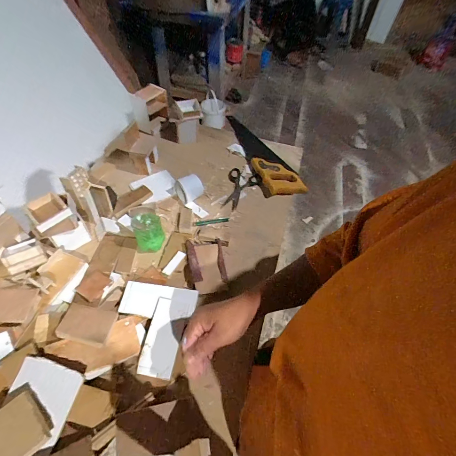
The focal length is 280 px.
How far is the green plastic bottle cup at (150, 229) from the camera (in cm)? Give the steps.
Opposite edges: (143, 212), (155, 252)
Physical size parallel to the image plane: about 8.7 cm
Size in the image = sqrt((155 - 143)^2 + (252 - 212)^2) = 42 px
Distance from the camera = focal length * physical size / size in the image = 280 * 8.7 / 42 = 58.0 cm
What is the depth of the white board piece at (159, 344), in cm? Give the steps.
Opposite edges: (171, 299), (153, 379)
Physical size parallel to the image plane: about 13.5 cm
Size in the image = sqrt((171 - 153)^2 + (379 - 299)^2) = 82 px
Distance from the camera = focal length * physical size / size in the image = 280 * 13.5 / 82 = 46.1 cm
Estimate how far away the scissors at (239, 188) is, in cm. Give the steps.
Opposite edges: (239, 170), (231, 211)
Physical size parallel to the image plane: about 10.8 cm
Size in the image = sqrt((239 - 231)^2 + (211 - 170)^2) = 42 px
Distance from the camera = focal length * physical size / size in the image = 280 * 10.8 / 42 = 72.0 cm
